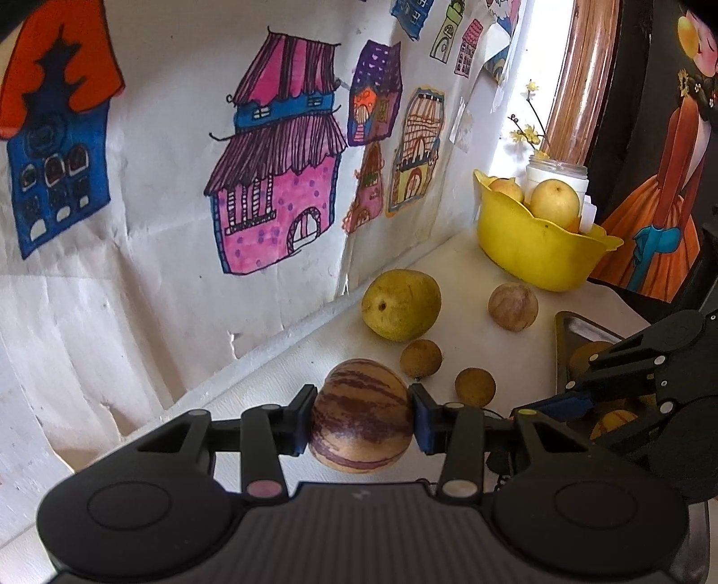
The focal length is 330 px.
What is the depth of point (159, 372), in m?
0.114
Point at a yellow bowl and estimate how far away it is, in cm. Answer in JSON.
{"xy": [547, 256], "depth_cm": 33.1}
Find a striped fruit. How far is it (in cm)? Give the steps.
Position in the image: (362, 422)
Edges: (313, 411), (412, 422)
Size in the image = sqrt((412 - 313)**2 + (422 - 411)**2) = 100 px
True size ~ 3.8 cm
Distance from the camera = focal length * true size / size in the image = 330 * 3.8 / 100 = 12.5 cm
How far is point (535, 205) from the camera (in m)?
0.302
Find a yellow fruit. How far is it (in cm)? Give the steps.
Position in the image: (402, 303)
Edges: (366, 290), (436, 318)
Size in the image = sqrt((436 - 366)**2 + (318 - 290)**2) = 75 px
True size ~ 5.5 cm
Distance from the camera = focal length * true size / size in the image = 330 * 5.5 / 75 = 24.2 cm
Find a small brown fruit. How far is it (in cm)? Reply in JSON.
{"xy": [512, 303], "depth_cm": 28.7}
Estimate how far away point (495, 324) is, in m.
0.303
